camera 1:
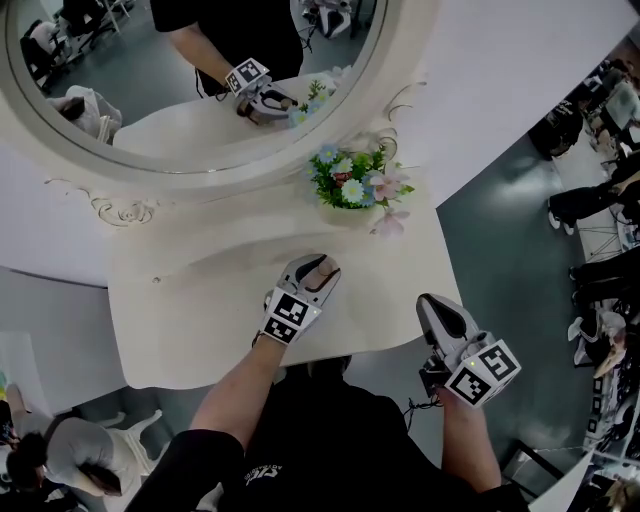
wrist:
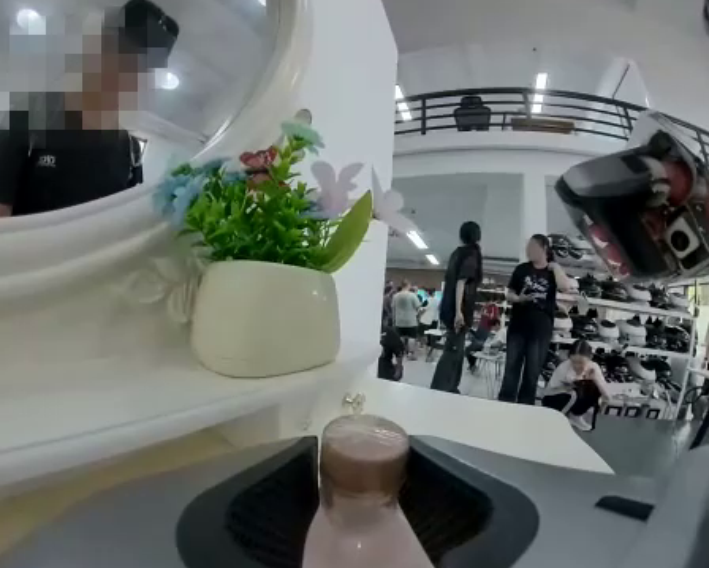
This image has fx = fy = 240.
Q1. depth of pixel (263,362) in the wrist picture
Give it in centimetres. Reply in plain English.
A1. It's roughly 15.5 centimetres from the lens.

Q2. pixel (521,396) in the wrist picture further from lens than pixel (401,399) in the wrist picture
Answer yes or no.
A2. Yes.

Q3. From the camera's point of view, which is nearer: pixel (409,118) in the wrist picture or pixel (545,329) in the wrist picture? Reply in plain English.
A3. Should be pixel (545,329) in the wrist picture.

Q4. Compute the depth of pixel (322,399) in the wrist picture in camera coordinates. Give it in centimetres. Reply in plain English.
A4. Its depth is about 20.2 centimetres.

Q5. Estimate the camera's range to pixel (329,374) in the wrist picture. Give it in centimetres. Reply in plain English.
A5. Estimated at 18.9 centimetres.

